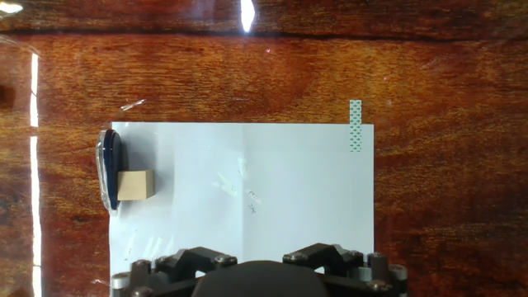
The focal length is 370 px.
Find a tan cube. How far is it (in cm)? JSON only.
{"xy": [134, 181], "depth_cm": 39.3}
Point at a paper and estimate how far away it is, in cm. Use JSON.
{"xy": [265, 185], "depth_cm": 42.5}
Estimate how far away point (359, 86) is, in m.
0.428
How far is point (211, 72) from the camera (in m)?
0.425
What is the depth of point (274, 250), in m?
0.424
